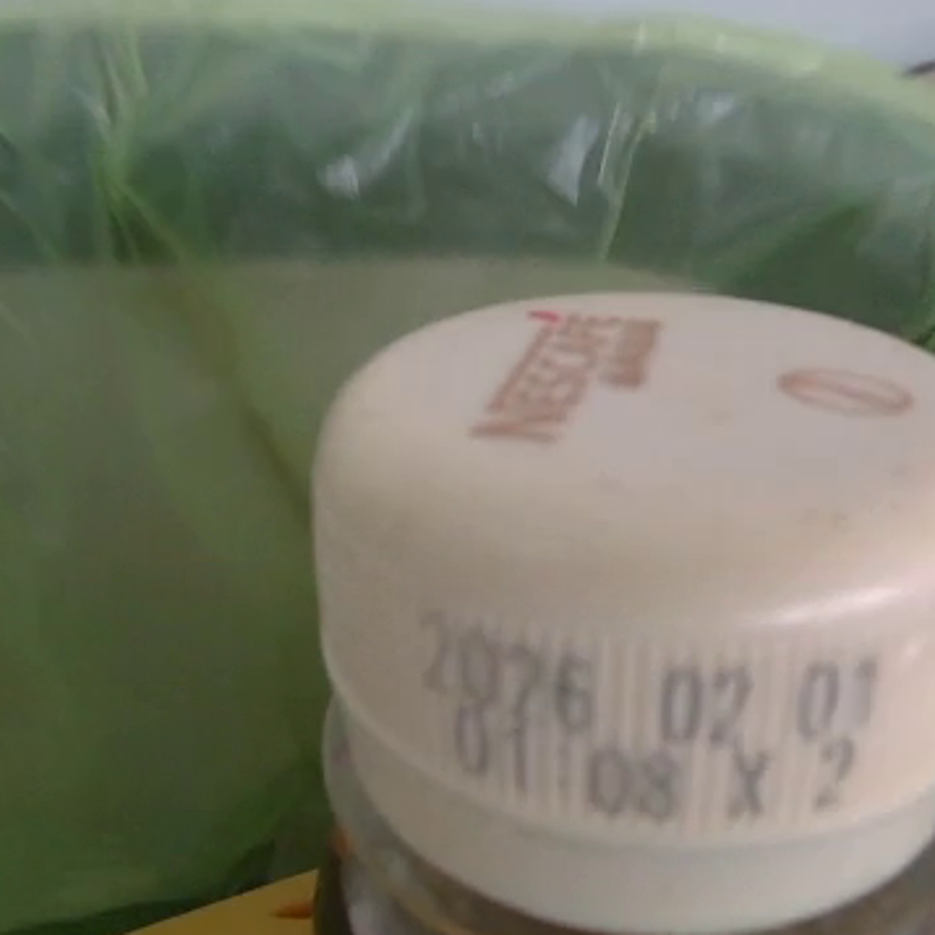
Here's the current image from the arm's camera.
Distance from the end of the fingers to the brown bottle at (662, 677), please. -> approximately 53 millimetres
